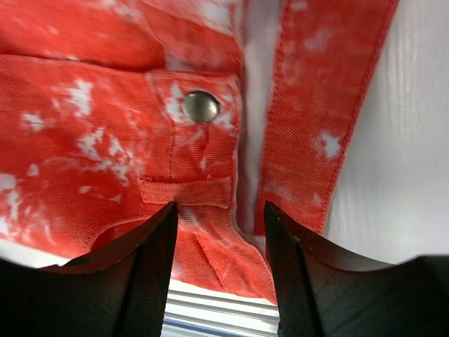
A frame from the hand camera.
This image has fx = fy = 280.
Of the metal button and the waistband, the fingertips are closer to the waistband.
